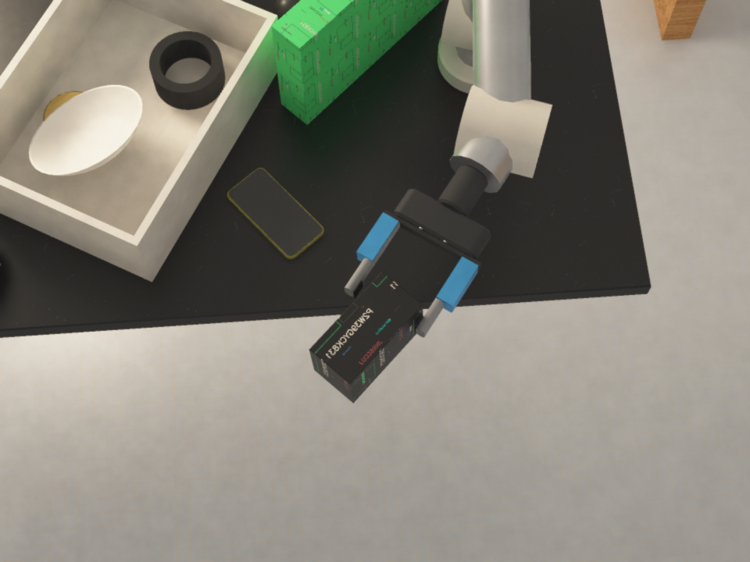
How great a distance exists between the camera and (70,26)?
179.4 cm

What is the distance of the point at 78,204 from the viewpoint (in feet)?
5.715

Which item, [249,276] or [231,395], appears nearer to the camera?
[249,276]

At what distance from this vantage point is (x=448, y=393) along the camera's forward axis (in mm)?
2514

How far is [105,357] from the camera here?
254.1cm

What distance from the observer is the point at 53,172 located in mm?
1667

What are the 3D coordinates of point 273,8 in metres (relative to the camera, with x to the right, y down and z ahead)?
(-0.157, -0.420, 1.879)

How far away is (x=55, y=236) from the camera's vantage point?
1717 mm

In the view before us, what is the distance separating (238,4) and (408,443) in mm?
1065

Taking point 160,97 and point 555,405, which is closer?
point 160,97

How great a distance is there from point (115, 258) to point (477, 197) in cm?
52.5

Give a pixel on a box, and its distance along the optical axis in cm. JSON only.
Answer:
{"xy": [366, 337], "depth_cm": 139.2}

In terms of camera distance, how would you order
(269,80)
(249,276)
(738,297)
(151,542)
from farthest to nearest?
(738,297) > (151,542) > (269,80) > (249,276)

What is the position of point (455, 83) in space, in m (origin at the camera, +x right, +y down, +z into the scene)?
(0.119, -0.293, 1.810)

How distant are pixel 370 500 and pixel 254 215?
2.919ft

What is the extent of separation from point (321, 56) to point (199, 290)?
36.6cm

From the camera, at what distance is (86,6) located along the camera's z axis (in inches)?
71.39

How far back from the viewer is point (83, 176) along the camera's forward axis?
1760 mm
